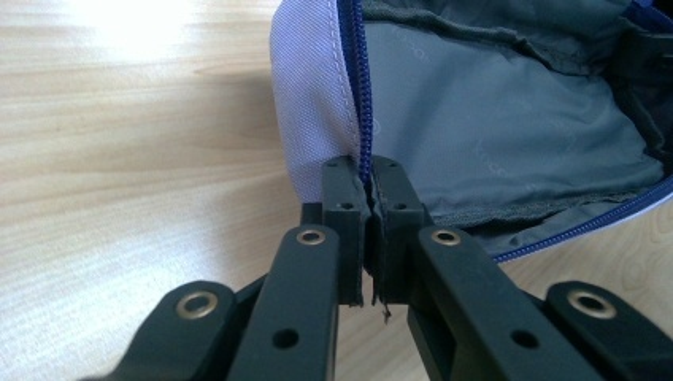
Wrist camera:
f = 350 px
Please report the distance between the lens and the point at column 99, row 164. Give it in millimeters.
The camera is 171mm from the point at column 99, row 164.
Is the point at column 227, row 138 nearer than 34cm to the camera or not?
yes
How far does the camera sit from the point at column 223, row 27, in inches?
That's 10.1in.
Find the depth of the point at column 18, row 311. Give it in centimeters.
Looks like 13.2cm.
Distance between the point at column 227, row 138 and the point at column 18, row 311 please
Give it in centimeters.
approx 12.3cm
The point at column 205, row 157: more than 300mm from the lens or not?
no
